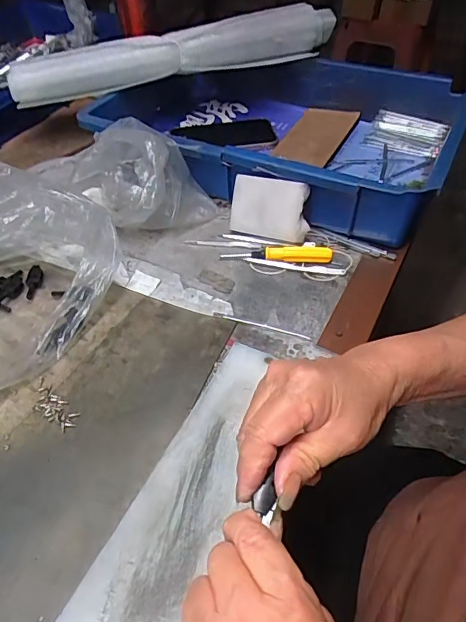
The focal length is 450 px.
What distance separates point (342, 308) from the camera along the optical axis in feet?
1.413

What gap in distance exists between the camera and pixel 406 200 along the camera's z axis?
433 millimetres

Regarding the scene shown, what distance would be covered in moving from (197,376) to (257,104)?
484mm

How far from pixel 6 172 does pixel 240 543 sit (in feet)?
1.253

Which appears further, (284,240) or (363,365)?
(284,240)

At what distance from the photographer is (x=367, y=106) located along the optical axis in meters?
0.639

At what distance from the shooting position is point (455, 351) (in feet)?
0.955

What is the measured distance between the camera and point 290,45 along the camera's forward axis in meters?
0.598

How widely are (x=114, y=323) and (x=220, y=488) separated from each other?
0.189 metres

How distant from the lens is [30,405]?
366 mm

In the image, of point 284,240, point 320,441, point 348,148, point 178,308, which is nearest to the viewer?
point 320,441

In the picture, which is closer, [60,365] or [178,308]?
[60,365]

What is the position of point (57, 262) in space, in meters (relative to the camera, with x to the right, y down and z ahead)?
(-0.188, -0.051, 0.477)

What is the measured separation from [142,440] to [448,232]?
4.549ft

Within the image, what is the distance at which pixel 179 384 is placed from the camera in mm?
380

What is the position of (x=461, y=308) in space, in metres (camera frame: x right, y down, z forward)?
(0.641, -0.007, 1.285)

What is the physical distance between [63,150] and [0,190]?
26.3cm

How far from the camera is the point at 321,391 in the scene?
0.235 m

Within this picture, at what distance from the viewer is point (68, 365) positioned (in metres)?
0.393

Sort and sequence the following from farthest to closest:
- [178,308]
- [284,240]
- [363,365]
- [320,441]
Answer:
1. [284,240]
2. [178,308]
3. [363,365]
4. [320,441]

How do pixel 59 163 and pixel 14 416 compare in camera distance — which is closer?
pixel 14 416

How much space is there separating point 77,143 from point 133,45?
0.162 metres

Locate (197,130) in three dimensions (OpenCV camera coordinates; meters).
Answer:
(-0.053, -0.263, 0.659)
